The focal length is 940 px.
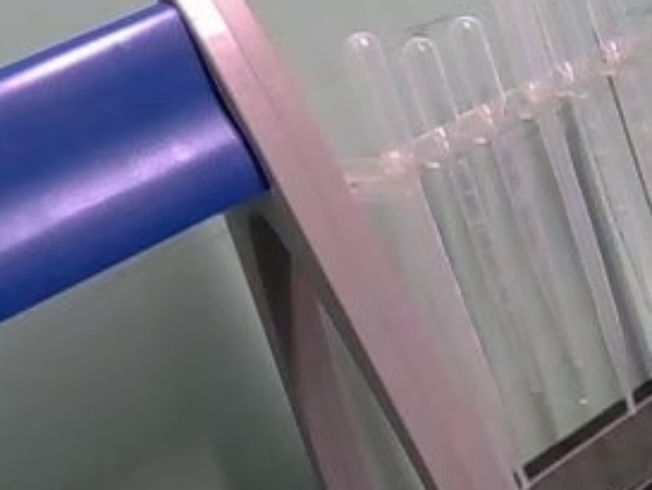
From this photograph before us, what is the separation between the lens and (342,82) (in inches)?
19.50

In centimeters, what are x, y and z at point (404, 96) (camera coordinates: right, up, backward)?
(4.1, 7.9, -50.2)

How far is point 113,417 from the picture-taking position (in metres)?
0.450

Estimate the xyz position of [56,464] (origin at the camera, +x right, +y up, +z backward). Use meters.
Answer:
(-0.128, -0.104, -0.440)

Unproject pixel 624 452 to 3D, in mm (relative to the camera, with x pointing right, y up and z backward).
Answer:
(154, -107, -493)

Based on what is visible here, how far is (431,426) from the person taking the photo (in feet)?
1.026

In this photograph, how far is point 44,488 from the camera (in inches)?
17.29

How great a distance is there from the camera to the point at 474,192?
0.504 m

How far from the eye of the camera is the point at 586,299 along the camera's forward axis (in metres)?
0.536

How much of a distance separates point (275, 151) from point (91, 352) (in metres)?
0.197

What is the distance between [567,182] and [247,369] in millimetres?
206

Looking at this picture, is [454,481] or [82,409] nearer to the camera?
[454,481]

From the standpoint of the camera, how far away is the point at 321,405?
426 mm

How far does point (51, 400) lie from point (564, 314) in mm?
280

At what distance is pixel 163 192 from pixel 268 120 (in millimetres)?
39

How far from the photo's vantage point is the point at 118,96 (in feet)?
0.906

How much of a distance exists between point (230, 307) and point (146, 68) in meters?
0.208

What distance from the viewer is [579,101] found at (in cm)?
52.8
